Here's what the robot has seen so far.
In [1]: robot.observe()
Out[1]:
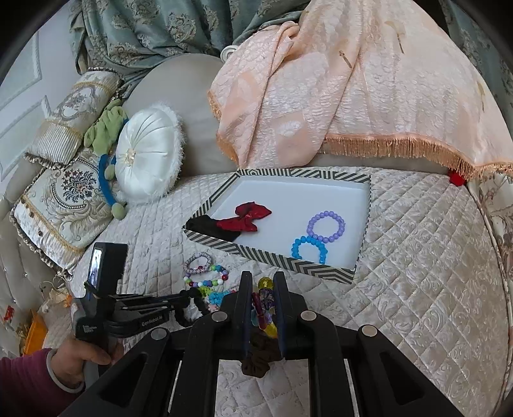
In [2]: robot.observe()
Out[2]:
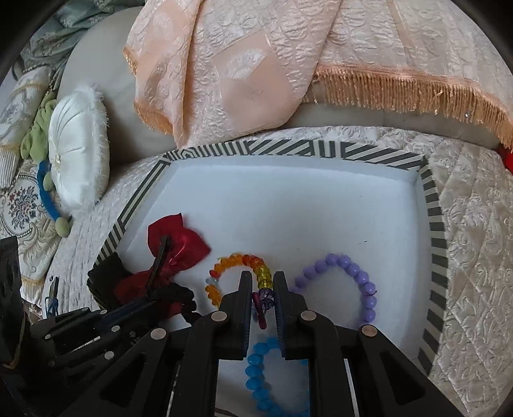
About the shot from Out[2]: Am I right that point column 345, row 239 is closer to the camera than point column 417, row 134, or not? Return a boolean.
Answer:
true
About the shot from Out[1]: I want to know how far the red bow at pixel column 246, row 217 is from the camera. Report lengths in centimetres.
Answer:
37.1
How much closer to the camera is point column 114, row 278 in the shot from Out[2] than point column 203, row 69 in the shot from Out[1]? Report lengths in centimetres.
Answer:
32.3
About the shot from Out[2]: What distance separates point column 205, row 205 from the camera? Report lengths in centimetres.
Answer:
21.8
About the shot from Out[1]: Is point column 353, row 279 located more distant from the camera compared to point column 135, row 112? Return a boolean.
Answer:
false
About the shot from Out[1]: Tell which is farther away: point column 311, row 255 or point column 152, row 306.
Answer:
point column 311, row 255
